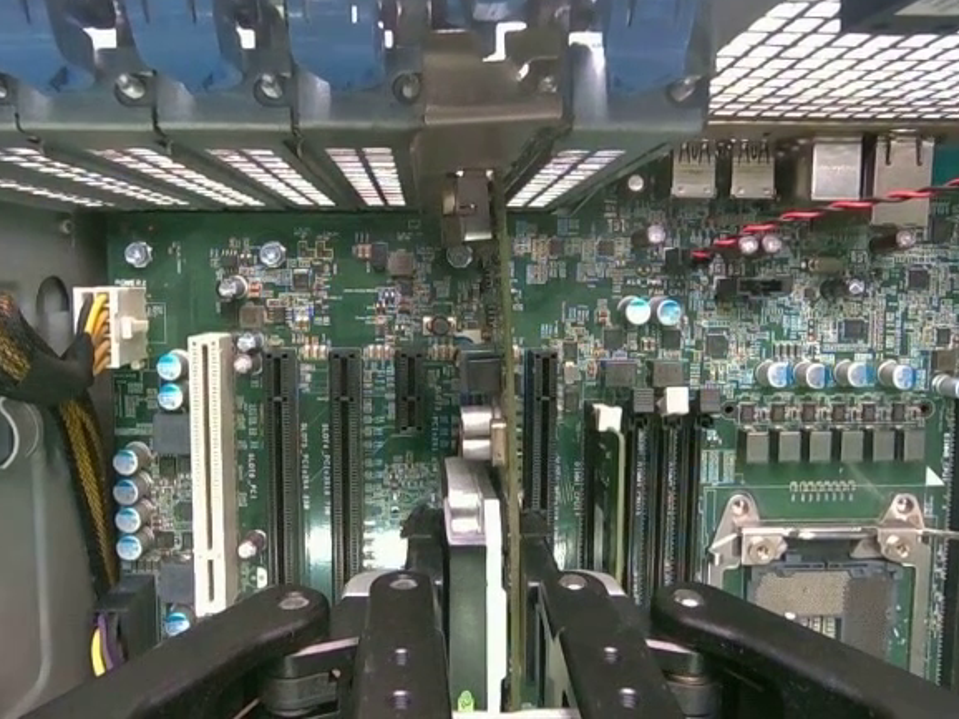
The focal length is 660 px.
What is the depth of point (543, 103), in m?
0.098
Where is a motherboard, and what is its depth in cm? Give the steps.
Position in the image: (737, 420)
Endpoints: (115, 380), (953, 430)
Size in the image = sqrt((953 - 115)**2 + (430 - 380)**2) = 839 px
Actual size ~ 27.6 cm
Depth = focal length * actual size / size in the image = 660 * 27.6 / 839 = 21.7 cm
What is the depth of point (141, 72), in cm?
9.5
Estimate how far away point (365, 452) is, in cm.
21.0
